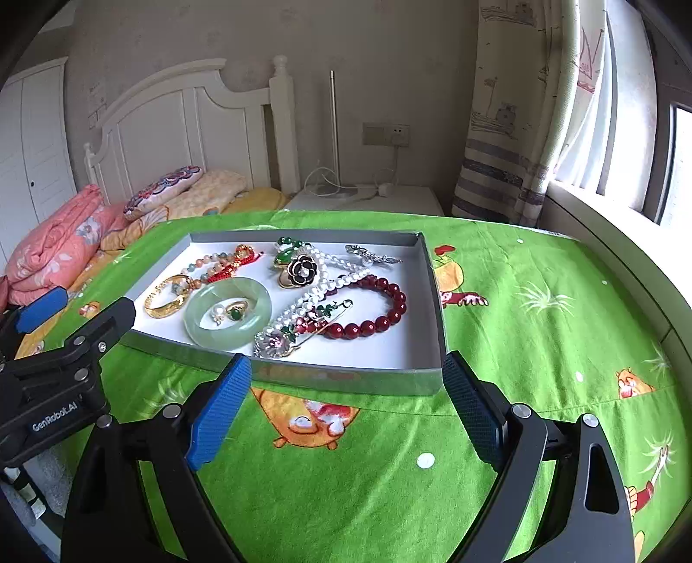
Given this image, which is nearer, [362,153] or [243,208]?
[243,208]

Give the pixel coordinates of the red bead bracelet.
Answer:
(375, 311)

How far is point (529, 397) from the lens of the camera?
142mm

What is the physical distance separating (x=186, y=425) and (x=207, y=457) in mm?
12

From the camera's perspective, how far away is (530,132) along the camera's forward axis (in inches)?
18.67

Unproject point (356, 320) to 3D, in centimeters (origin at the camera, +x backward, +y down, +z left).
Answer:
(-21.3, 2.7, -0.7)

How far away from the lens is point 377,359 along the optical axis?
0.595ft

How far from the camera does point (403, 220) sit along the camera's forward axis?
0.365m

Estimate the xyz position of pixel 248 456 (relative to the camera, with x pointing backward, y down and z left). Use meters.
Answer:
(-0.126, 0.100, 0.058)

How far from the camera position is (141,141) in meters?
0.911

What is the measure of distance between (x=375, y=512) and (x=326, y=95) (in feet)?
3.600

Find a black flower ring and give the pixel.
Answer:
(302,267)

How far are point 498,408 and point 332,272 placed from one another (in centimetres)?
21.5

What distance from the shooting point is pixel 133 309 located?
116mm

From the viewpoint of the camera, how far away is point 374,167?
3.163ft

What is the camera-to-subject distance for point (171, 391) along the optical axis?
157 millimetres

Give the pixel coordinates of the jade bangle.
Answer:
(227, 315)

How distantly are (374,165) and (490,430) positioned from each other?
1.032 m

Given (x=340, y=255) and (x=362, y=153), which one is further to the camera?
(x=362, y=153)
